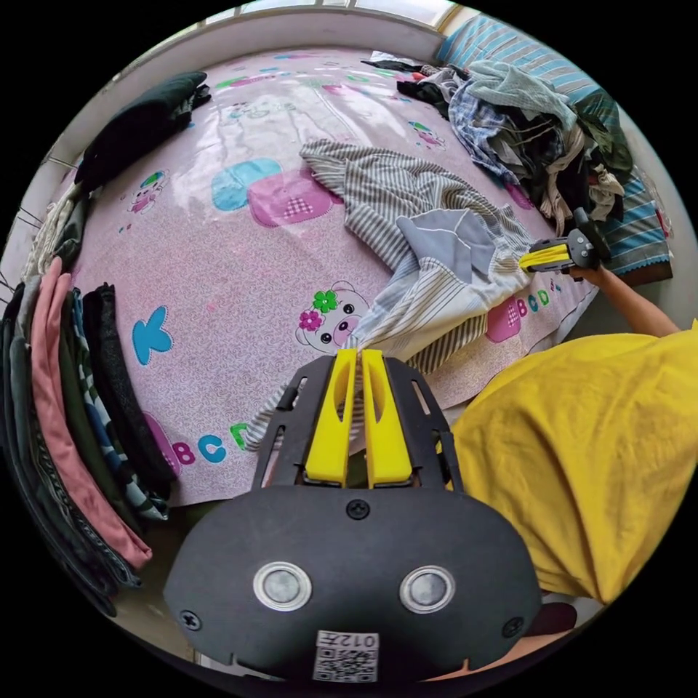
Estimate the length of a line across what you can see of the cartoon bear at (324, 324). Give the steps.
Actual size ≈ 12.6 cm
Edges: (309, 345), (353, 288)
Size in the image = sqrt((353 - 309)^2 + (345 - 288)^2) = 72 px
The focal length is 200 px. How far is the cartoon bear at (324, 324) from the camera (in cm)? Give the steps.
Distance = focal length * actual size / size in the image = 200 * 12.6 / 72 = 35.0 cm
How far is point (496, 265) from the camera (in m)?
0.38
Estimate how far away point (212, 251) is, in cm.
30.3
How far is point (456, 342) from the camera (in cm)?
33.3
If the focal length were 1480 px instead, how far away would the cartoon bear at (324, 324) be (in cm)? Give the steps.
Distance = focal length * actual size / size in the image = 1480 * 12.6 / 72 = 259.0 cm
